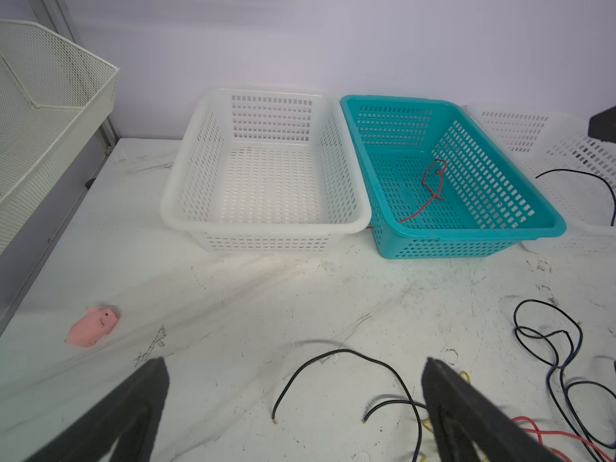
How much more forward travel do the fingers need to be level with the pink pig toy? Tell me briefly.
To be level with the pink pig toy, the gripper must still advance 6.4 inches.
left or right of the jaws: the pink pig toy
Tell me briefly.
Relative to the end effector, the pink pig toy falls on the left.
